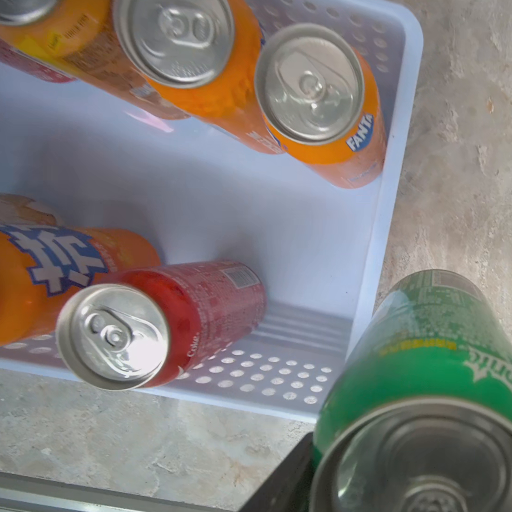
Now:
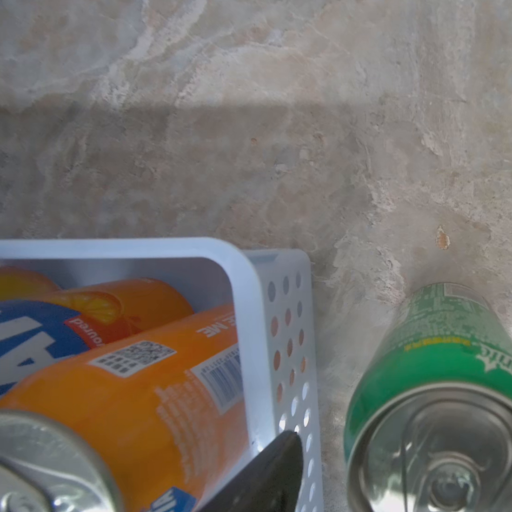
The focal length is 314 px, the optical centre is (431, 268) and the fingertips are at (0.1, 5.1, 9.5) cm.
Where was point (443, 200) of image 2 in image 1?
[495, 80]
